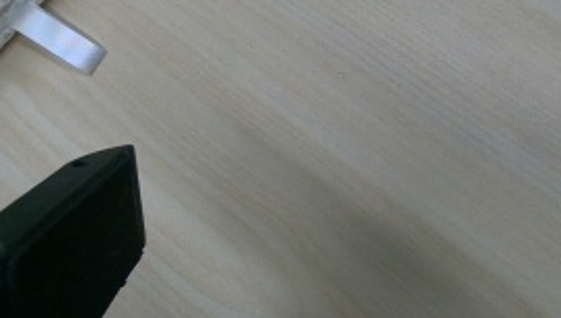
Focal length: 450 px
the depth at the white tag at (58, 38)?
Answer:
16.1 cm
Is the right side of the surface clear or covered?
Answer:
It is clear, with only a soft shadow on it.
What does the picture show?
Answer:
A dark gripper finger is over a pale wood-grain surface, with a whitish strip sticking out from an object at the top left corner.
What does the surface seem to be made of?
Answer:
It looks like light wood or a wood-effect laminate.
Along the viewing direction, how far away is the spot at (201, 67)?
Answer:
15.5 cm
